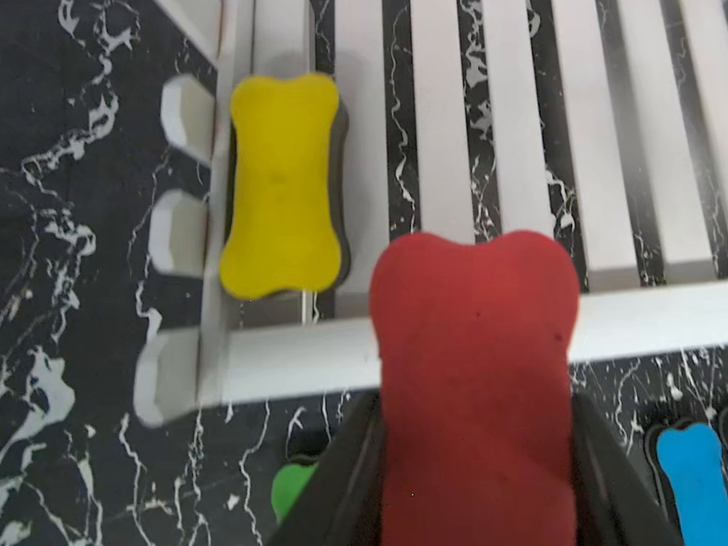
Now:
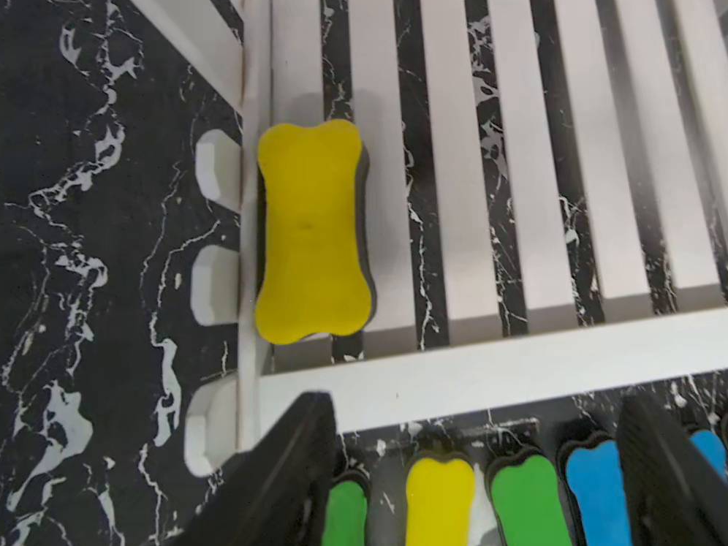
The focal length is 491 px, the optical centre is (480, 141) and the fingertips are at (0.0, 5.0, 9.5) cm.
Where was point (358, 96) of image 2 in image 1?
[340, 57]
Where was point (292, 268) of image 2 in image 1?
[260, 221]
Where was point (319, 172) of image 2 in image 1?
[293, 125]
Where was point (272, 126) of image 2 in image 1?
[247, 79]
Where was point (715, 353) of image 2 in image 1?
[704, 328]
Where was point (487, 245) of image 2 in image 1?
[469, 218]
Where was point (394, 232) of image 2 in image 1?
[372, 195]
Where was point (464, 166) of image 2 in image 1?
[447, 138]
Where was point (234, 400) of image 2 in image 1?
[195, 352]
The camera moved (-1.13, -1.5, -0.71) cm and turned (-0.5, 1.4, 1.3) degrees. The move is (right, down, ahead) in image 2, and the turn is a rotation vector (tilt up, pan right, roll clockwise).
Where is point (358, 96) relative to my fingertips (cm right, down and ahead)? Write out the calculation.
Match in image 1: (340, 57)
Lens distortion: small
Without the rotation = (340, 57) rotated by (0.5, -1.4, -1.3) degrees = (325, 55)
Shift in y = 55 − 96 = -41 px
Pixels from centre = 55 − 141 = -86 px
Depth = (focal length × move down − pixels from centre × move ahead) ÷ shift = (491 × (-1.5) − (-86) × (-0.71)) ÷ (-41) = (-736.5 − 61.06) ÷ (-41) = -797.56 ÷ (-41) = 19.5 cm
Right of the camera ≈ -4.8 cm
Down from the camera ≈ -1.6 cm
From the fingertips = (right, down, depth) − fingertips = (-4.8, -1.6, 19.5) − (0.0, 5.0, 9.5) = (-4.8, -6.6, 10.0) cm
Between the fingers? no
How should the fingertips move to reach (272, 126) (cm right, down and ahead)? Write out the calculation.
Match in image 1: (247, 79)
Lens distortion: small, but non-square pixels can throw off triangulation
Depth by eye ≈ 19.8 cm
Right of the camera = (x − centre x) × depth ÷ focal length = (272 − 480) × 19.8 ÷ 491 = -8.4 cm
Down from the camera = (y − centre y) × depth ÷ focal length = (126 − 141) × 19.8 ÷ 491 = -0.6 cm
From the fingertips = (right, down, depth) − fingertips = (-8.4, -0.6, 19.8) − (0.0, 5.0, 9.5) = (-8.4, -5.6, 10.3) cm
Between the fingers? no
